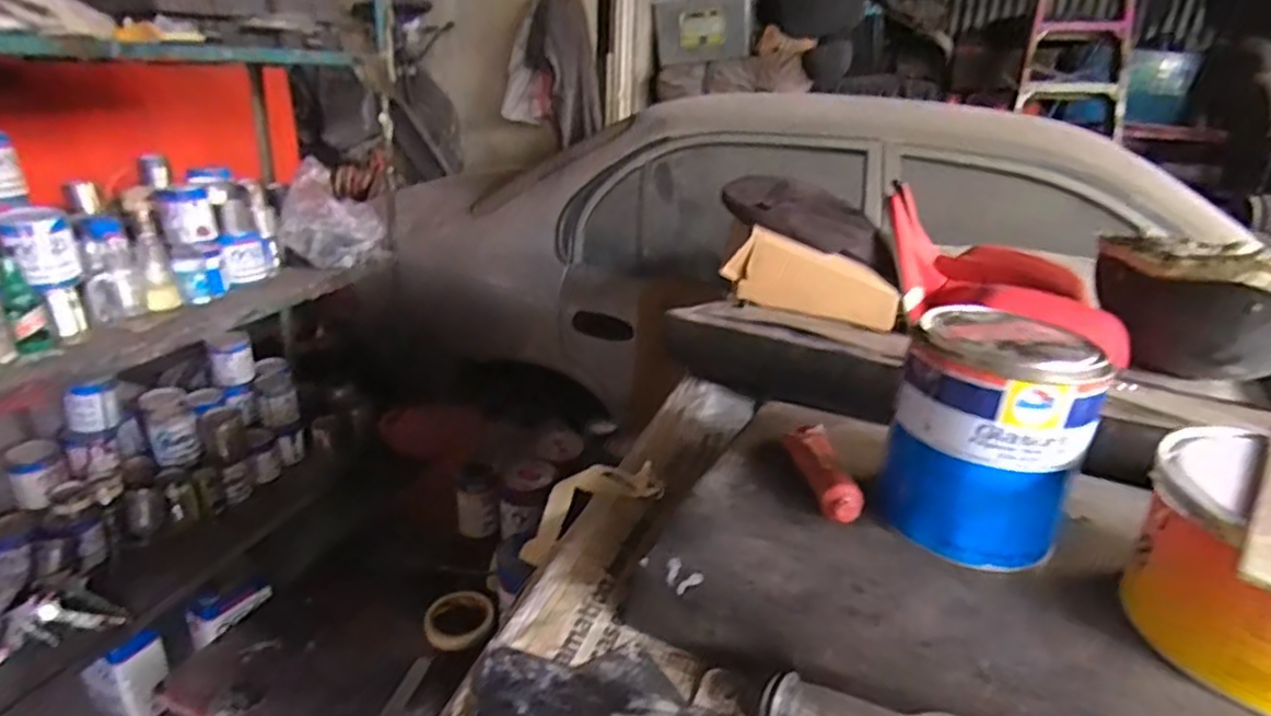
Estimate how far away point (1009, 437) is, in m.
0.361
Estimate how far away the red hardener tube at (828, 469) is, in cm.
46.3
